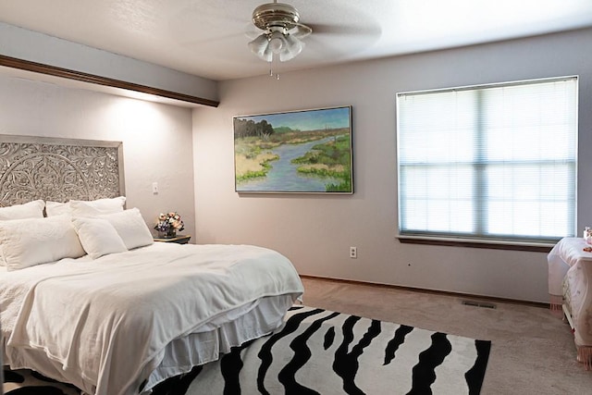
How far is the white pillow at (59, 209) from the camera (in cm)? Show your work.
Edge pixels: (45, 209), (70, 209)
True size ≈ 23.1 cm
Apparent size = 70 - 45 = 25 px
Focal length ≈ 430 px
Depth = focal length · true size / apparent size = 430 · 23.1 / 25 = 397.3 cm
